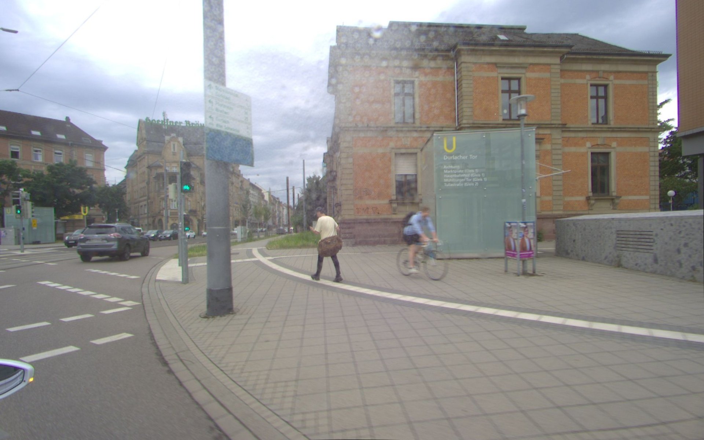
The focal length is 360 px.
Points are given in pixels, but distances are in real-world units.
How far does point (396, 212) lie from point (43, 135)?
6459 cm

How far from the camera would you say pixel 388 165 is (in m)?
20.9

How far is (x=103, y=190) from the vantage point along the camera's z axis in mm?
54846

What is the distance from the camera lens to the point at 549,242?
20.7 m

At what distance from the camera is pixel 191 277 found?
1059 cm

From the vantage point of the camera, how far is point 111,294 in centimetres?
828

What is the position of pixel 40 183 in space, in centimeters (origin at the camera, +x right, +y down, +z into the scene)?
(-4374, -589, 5043)

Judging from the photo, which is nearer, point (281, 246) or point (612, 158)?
point (281, 246)

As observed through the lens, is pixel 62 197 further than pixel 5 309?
Yes

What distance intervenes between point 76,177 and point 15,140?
42.9ft

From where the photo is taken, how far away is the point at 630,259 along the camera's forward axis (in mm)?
8960

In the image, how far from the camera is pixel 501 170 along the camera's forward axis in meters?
12.1

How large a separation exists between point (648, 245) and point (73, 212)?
66.8m

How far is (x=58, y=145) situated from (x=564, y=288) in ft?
245

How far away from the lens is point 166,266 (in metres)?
14.0

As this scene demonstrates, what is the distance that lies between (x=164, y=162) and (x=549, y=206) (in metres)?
76.2

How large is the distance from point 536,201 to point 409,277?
6.12 metres

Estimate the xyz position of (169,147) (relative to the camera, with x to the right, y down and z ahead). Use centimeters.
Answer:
(-3896, -1623, 7682)

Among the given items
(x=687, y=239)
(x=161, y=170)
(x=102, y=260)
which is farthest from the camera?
(x=161, y=170)

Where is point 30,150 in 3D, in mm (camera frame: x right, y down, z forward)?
(-50210, -11372, 56113)

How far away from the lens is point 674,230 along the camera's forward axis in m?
7.67

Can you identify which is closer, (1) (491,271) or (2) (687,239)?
(2) (687,239)

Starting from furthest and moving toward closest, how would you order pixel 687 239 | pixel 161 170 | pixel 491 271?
1. pixel 161 170
2. pixel 491 271
3. pixel 687 239
